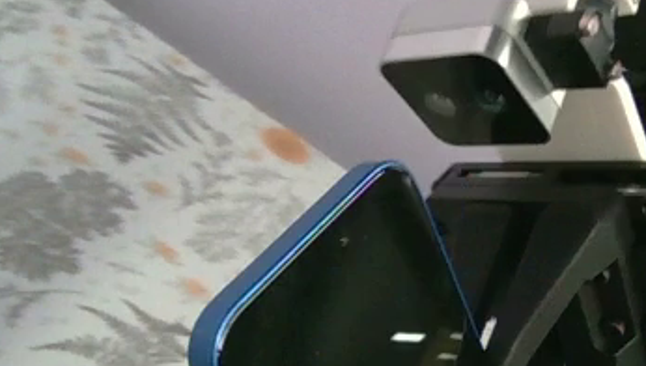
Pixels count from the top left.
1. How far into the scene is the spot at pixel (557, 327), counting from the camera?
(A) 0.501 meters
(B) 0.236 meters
B
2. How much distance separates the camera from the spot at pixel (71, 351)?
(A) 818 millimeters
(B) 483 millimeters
B
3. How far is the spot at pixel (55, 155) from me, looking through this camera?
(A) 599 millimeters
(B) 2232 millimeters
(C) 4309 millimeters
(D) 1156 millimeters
A
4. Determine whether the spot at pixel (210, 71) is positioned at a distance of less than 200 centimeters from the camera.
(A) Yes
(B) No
A
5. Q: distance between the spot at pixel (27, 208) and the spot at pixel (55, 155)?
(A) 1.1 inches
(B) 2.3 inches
B
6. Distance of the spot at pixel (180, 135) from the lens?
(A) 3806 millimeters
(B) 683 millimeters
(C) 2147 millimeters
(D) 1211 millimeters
B
